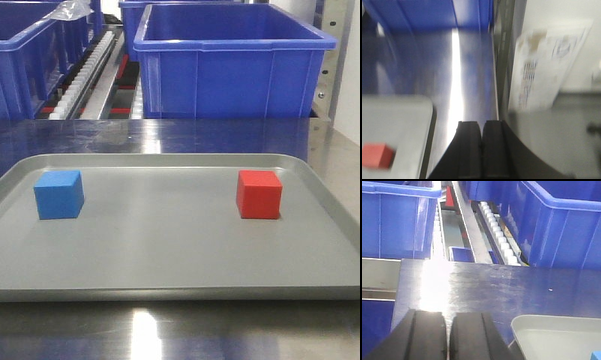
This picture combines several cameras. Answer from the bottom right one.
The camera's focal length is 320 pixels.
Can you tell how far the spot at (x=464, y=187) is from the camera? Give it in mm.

Close to 1062 millimeters.

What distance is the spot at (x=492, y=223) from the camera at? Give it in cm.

It's about 88.2 centimeters away.

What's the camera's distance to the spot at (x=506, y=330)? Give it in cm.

It's roughly 43.3 centimeters from the lens.

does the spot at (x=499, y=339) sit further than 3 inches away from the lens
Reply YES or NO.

YES

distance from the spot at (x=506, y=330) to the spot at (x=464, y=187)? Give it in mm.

Roughly 728 millimeters in a straight line.

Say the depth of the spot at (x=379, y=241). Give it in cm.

Roughly 60.0 centimeters.

